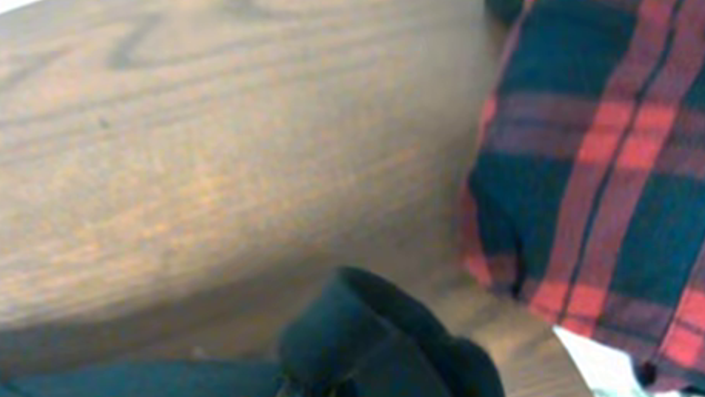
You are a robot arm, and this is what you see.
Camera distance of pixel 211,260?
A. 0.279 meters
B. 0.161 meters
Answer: A.
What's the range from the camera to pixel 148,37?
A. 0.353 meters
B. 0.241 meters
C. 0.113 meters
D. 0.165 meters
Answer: A.
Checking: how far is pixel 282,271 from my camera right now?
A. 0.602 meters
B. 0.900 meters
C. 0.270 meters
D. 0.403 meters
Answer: C.
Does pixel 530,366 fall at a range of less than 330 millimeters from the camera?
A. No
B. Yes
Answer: B.
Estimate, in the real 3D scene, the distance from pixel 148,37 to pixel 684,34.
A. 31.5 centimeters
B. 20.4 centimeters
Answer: A.
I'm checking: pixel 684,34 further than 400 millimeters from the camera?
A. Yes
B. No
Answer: B.
